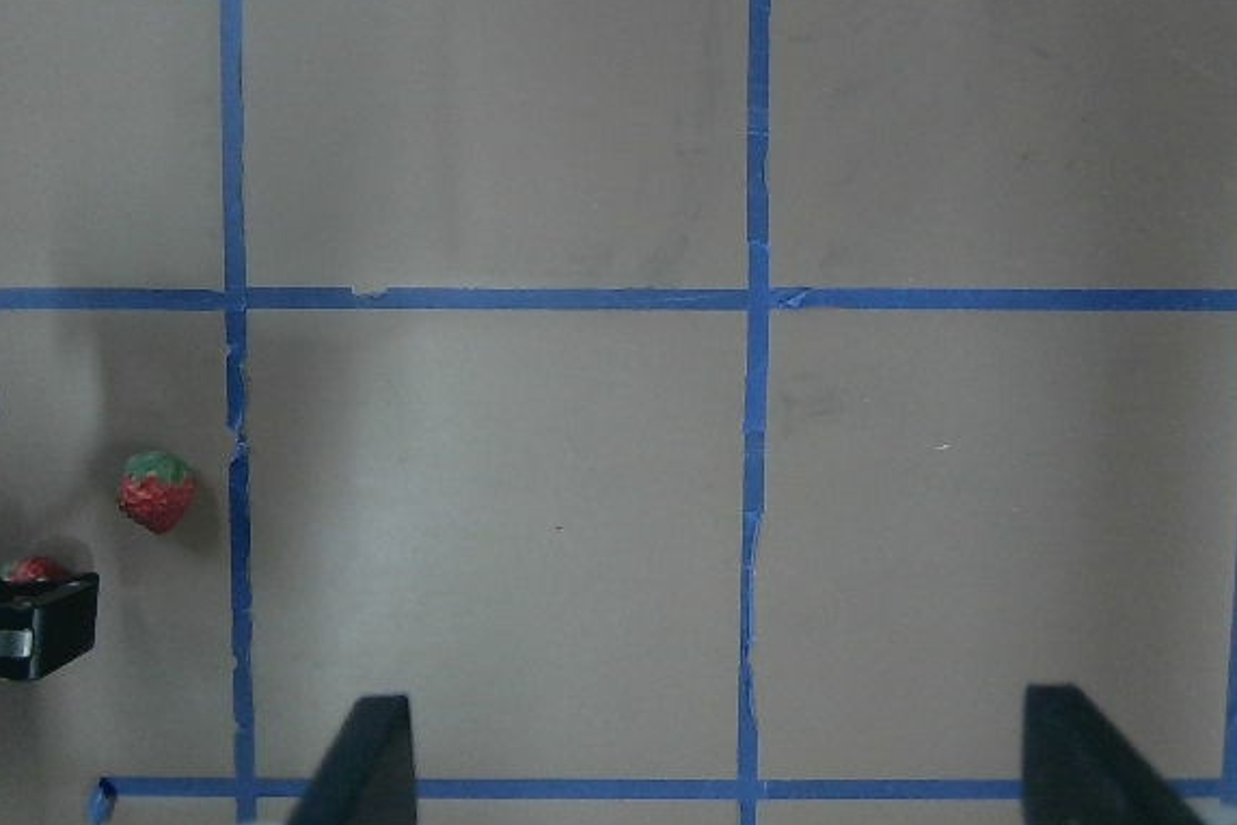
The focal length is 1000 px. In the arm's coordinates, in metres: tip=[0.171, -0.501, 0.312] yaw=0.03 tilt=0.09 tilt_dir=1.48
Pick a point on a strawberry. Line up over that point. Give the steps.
Strawberry: pixel (154, 489)
Spot straight below the gripper: (662, 469)
Gap right in the image ≈ -0.225 m
Gap up in the image ≈ -0.001 m
Image right, in the arm's axes = (cos(yaw), sin(yaw)) = (cos(0.03), sin(0.03)) = (1.000, 0.030)
Image up, in the arm's axes = (-sin(yaw), cos(yaw)) = (-0.030, 1.000)
Move = gap right × image right + gap up × image up = -0.225 × (1.000, 0.030) + (-0.001) × (-0.030, 1.000) = (-0.225, -0.008) m
Target = tip + move = (0.171, -0.501) + (-0.225, -0.008) = (-0.054, -0.509) m
Distance to move = √((-0.225)² + (-0.008)²) = 0.225 m
Lined up already (within 0.02 m)? 0.225 ≥ 0.02, so no
